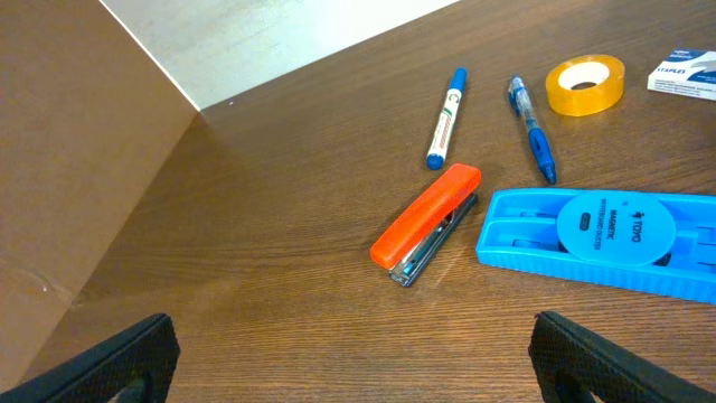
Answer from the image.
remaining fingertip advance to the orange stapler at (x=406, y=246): 0.133 m
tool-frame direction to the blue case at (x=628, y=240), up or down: down
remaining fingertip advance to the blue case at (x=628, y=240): 0.092 m
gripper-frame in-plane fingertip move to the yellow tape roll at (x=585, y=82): right: 0.188 m, then up: 0.030 m
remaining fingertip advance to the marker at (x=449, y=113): 0.277 m
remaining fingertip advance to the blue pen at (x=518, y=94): 0.265 m
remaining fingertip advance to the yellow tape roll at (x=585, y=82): 0.242 m
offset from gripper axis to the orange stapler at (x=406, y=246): right: 0.032 m, then down: 0.061 m
